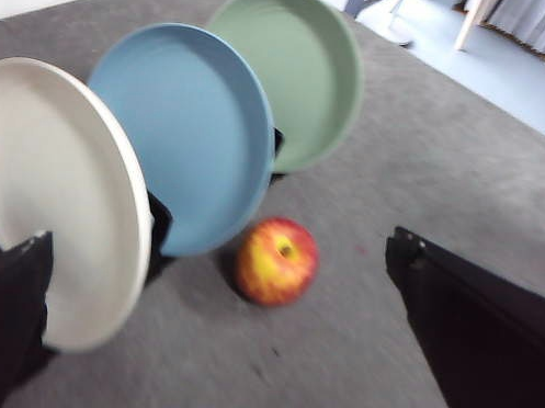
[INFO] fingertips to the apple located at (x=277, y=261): 309 mm.
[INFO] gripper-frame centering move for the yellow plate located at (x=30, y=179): 148 mm to the left, 87 mm down.
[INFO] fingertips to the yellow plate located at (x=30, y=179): 291 mm.
